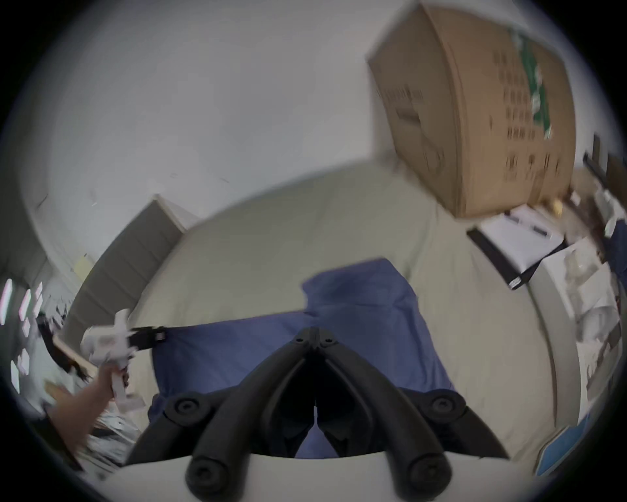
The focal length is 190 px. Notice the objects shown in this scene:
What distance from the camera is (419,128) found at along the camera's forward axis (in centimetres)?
38.9

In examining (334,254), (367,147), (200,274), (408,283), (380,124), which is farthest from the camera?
(367,147)

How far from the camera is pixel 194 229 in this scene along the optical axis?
1093 millimetres

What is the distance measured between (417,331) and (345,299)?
13.2cm

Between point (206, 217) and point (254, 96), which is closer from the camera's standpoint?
point (254, 96)

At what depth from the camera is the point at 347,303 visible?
0.996ft

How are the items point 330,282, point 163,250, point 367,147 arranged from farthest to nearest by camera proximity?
point 163,250, point 367,147, point 330,282

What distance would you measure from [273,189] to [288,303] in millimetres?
725

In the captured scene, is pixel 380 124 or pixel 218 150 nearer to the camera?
pixel 380 124

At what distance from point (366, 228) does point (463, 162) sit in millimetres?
267

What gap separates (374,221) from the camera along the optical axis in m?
0.44

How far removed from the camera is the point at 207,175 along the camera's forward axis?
92.5 cm

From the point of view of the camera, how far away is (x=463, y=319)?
207 millimetres

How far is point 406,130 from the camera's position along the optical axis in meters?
0.49

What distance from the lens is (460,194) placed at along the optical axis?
0.30 meters

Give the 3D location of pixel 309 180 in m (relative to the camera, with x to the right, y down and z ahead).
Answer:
(-0.019, -0.329, 0.820)

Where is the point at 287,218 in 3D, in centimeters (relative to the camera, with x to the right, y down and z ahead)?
(-8.7, -11.2, 62.0)

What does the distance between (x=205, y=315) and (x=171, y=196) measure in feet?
3.54

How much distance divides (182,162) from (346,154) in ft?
3.13

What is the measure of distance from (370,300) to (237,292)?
0.33 meters

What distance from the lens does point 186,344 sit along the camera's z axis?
0.37 meters

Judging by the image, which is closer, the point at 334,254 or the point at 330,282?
the point at 330,282

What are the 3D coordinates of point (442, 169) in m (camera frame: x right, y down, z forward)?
(0.309, -0.196, 0.347)
